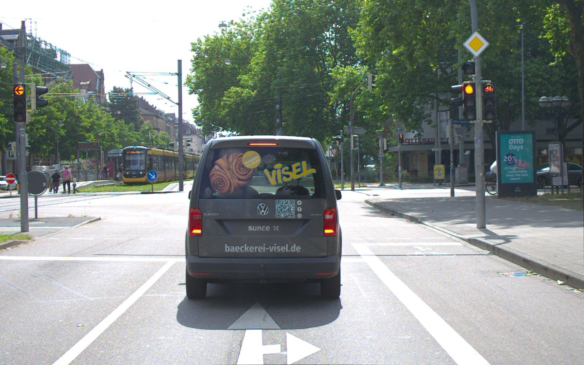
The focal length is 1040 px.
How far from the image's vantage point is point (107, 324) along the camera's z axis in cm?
988

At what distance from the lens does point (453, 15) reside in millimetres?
41444

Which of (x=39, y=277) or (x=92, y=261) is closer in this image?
(x=39, y=277)

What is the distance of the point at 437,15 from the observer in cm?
4218

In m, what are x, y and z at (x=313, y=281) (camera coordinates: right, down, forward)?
(0.25, 1.09, 11.20)

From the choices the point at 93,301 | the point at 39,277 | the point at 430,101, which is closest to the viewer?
the point at 93,301

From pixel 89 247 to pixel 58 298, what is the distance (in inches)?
259

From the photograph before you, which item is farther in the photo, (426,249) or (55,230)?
(55,230)

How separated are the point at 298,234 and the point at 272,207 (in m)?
0.40

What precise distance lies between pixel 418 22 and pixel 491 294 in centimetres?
3085

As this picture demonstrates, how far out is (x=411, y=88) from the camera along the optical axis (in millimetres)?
76727

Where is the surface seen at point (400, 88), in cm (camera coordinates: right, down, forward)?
(819, -663, 7733)

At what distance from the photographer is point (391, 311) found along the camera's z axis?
1100cm

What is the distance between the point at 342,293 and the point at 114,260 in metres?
5.55

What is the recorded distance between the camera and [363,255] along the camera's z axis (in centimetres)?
1739

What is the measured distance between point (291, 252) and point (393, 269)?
14.7ft

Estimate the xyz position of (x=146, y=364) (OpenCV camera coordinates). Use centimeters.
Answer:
(-110, 140, 794)

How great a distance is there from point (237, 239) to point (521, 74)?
6574cm

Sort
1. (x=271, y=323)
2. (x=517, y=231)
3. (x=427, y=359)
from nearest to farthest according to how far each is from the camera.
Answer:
(x=427, y=359), (x=271, y=323), (x=517, y=231)

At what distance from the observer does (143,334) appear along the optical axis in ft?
30.5

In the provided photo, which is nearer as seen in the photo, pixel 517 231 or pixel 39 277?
pixel 39 277

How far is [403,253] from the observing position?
17.8 meters

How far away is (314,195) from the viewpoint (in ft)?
36.5
